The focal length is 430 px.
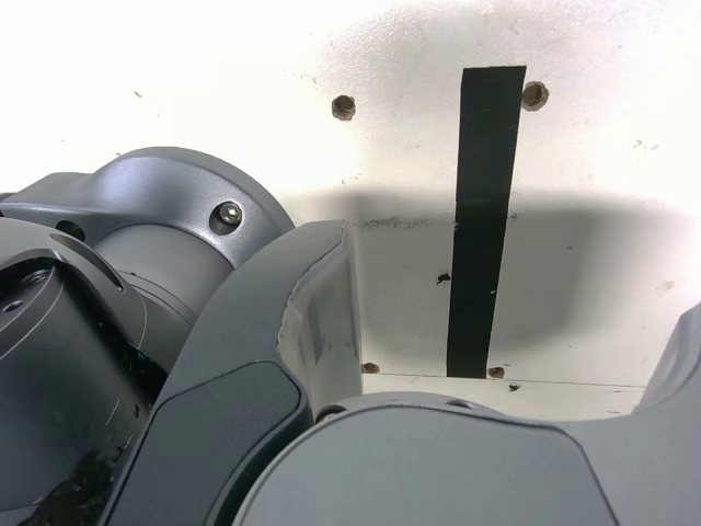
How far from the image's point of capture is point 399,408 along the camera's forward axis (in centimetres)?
6.1

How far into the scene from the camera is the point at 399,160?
16.1 centimetres

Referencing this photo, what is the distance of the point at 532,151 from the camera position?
15.2 cm

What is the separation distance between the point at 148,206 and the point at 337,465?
0.457ft

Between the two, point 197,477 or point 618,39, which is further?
point 618,39

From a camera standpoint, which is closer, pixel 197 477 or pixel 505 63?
pixel 197 477

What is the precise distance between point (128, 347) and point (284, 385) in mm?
65

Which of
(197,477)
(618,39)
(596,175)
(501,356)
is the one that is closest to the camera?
(197,477)

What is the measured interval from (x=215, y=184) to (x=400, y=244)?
3.09 inches

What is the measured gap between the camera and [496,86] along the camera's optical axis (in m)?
0.141

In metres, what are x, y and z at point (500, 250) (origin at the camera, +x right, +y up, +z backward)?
(0.063, 0.006, -0.177)

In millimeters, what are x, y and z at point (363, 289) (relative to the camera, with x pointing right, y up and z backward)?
(7, -12, -198)

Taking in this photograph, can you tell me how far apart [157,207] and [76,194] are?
0.036 metres

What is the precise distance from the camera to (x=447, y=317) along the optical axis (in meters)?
0.201

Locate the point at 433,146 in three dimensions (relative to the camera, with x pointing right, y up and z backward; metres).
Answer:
(0.031, 0.043, -0.156)

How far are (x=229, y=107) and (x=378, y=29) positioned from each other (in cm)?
6.0

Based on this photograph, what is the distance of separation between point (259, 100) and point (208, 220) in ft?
0.161

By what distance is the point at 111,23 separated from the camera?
146 mm

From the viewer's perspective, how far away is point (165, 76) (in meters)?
0.154

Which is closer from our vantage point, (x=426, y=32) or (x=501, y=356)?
(x=426, y=32)

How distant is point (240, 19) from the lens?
140 millimetres

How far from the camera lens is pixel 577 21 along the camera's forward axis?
128 mm

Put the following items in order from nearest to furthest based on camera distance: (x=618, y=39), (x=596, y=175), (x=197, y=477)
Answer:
(x=197, y=477), (x=618, y=39), (x=596, y=175)
